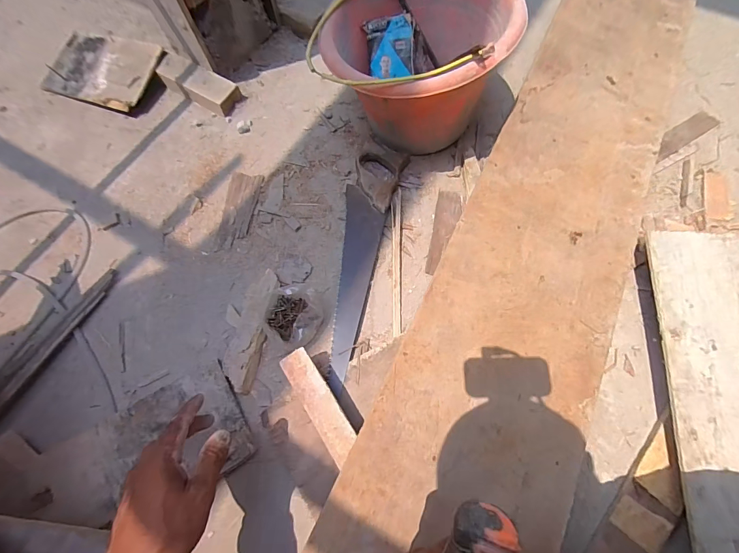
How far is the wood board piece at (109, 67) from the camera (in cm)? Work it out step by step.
Endpoints: (47, 64), (144, 92)
Actual size ~ 20.2 cm
Size in the image = sqrt((144 - 47)**2 + (92 - 64)**2) = 101 px
Focal length ~ 370 px
Distance = focal length * actual size / size in the image = 370 * 20.2 / 101 = 74.0 cm
